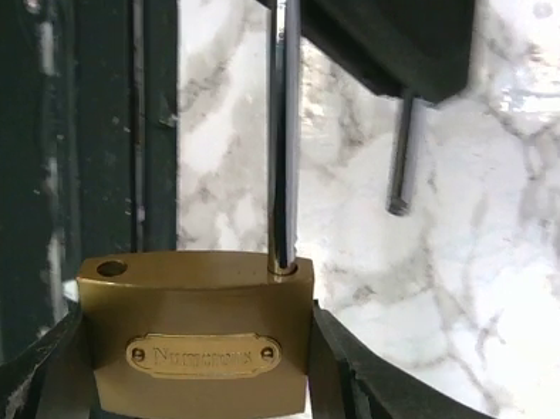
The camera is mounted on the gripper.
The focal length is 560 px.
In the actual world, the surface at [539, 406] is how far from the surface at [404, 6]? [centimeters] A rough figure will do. 27
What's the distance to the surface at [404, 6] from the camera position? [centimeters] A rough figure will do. 11
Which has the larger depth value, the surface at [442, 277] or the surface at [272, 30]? surface at [442, 277]
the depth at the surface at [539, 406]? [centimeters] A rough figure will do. 31
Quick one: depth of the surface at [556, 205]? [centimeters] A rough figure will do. 30
